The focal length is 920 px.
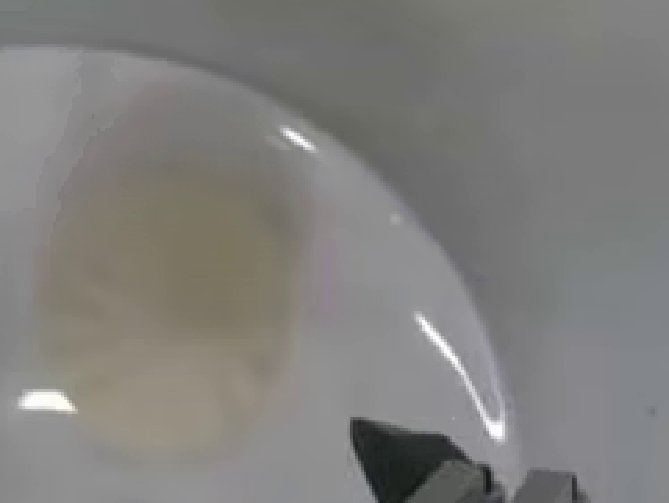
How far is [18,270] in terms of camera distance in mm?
257

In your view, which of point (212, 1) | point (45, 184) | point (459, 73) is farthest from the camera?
point (459, 73)

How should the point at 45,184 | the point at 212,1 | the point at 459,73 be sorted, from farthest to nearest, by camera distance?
1. the point at 459,73
2. the point at 212,1
3. the point at 45,184

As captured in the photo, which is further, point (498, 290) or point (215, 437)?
point (498, 290)

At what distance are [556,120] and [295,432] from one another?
5.74 inches

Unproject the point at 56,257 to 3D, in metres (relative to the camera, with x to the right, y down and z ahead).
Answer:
(-0.082, 0.002, 0.261)

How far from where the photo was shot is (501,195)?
0.34 m

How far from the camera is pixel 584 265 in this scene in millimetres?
357

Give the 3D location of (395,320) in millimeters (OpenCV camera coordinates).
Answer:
(17, 22, 299)

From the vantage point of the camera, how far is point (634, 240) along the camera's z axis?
0.37 meters

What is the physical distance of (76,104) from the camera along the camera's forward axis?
0.25 m

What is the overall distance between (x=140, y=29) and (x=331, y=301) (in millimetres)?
104

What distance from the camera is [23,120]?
243 mm

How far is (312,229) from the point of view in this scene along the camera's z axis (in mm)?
284

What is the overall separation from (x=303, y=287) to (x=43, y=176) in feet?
0.29

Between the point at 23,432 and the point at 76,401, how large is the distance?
1.8 cm

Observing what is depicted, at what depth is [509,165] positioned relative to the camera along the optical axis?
0.34m

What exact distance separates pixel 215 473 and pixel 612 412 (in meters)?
0.16

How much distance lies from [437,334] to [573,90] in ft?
0.36

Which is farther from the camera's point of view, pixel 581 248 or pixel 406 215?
pixel 581 248

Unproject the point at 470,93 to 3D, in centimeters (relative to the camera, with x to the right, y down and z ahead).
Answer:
(4.5, -5.5, 33.3)

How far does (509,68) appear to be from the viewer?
339 millimetres
